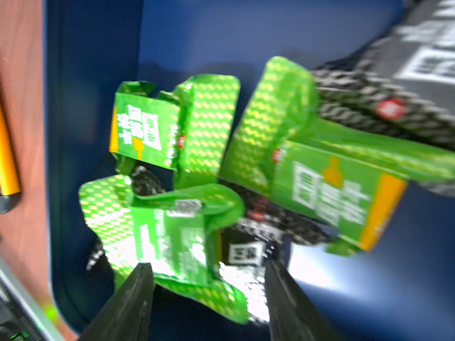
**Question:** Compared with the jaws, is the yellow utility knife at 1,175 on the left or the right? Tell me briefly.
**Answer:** Left, I think.

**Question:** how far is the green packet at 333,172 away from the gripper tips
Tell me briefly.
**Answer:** It's 0.064 m.

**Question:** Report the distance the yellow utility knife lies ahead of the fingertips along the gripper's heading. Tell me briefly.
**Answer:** 0.118 m along the approach axis.

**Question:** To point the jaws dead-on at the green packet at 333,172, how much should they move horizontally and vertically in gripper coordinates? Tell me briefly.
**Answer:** Shift 0.045 m right and 0.044 m up.

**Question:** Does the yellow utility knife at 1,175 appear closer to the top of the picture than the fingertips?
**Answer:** Yes.

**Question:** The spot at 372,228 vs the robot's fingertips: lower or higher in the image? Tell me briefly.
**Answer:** The spot at 372,228 is higher in the image.

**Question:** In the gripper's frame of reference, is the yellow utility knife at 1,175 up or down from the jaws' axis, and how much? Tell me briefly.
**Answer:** It's 0.027 m down.

